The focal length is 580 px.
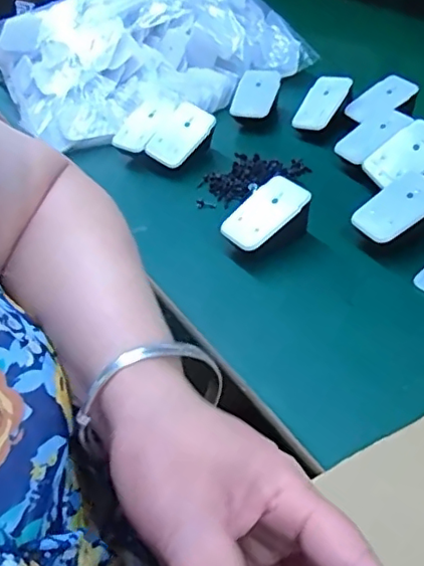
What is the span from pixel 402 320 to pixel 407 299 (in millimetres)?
21

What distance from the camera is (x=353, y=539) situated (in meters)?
0.205

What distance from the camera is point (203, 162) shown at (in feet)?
1.966

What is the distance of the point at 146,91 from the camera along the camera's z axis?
63.7 centimetres

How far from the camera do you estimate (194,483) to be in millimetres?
211

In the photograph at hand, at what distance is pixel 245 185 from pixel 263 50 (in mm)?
234

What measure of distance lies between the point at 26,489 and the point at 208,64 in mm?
552

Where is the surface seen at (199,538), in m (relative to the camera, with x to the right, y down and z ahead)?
(-0.004, 0.085, 0.199)

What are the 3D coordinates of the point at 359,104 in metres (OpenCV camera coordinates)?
(0.151, -0.183, 0.580)

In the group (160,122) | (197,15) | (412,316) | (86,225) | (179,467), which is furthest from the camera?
(197,15)

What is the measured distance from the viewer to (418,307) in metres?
0.409

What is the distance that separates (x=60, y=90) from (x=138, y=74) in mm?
87

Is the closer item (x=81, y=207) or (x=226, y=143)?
(x=81, y=207)

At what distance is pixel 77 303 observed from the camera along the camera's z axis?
0.306 m

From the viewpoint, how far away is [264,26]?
2.218ft

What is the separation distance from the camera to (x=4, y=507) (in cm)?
24.4

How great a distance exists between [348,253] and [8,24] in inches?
21.27

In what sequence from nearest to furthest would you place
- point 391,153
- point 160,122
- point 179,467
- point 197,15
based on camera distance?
point 179,467
point 391,153
point 160,122
point 197,15

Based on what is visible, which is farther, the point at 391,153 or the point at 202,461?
the point at 391,153

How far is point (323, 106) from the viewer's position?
592 mm

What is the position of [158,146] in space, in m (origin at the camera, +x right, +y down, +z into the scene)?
(-0.052, -0.133, 0.565)

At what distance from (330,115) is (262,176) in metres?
0.110
